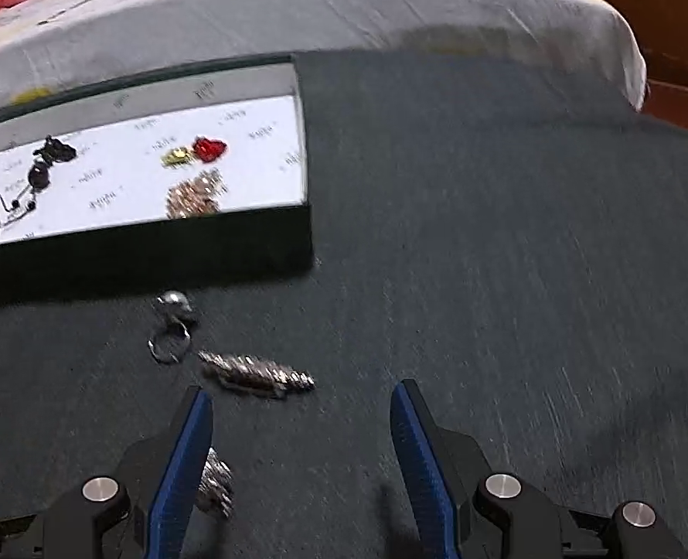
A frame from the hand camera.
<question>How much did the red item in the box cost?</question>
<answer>Can't tell from the photo.</answer>
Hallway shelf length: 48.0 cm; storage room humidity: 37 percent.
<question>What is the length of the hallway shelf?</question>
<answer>The hallway shelf is 48.0 cm long.</answer>
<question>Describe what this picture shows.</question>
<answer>Two blue-and-black gripper fingers reach over a dark grey cloth surface with a few shiny silver-coloured trinkets on it, near an open box holding small jewellery-like pieces.</answer>
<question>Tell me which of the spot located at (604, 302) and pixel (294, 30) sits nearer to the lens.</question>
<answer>The spot located at (604, 302)</answer>
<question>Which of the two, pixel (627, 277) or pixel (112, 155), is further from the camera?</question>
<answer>Pixel (112, 155)</answer>
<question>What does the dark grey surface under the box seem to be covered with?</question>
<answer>Fabric, it seems.</answer>
